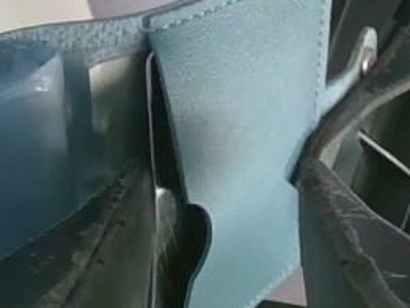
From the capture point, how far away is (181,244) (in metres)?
0.156

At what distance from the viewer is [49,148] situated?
12.0 cm

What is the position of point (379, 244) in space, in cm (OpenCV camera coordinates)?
(2.5, 1.3, 9.6)

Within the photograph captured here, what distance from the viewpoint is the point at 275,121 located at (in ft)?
0.541

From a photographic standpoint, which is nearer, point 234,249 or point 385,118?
point 234,249

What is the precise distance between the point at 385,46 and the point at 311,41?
94 millimetres

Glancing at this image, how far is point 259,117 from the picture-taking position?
15.9 centimetres

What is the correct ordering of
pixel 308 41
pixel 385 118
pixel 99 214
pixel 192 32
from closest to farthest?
pixel 99 214 < pixel 192 32 < pixel 308 41 < pixel 385 118

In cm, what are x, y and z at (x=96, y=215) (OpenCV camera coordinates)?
(-1.7, 1.0, 11.0)

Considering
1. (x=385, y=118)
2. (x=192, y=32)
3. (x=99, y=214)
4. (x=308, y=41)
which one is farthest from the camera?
(x=385, y=118)

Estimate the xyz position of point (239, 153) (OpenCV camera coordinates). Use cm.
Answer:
(0.8, 0.0, 15.8)

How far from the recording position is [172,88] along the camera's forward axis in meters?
0.133

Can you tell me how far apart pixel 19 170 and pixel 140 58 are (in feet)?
0.101

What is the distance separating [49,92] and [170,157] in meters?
0.035

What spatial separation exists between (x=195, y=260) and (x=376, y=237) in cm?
7.0

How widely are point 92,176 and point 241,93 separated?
0.130 ft

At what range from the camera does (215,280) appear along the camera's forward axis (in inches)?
6.78

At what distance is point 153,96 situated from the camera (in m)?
0.134

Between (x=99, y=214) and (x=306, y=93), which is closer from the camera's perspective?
(x=99, y=214)

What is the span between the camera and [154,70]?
0.132 m

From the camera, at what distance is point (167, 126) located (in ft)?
0.453

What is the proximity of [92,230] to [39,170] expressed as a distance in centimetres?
2.2

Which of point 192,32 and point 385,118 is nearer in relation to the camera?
point 192,32
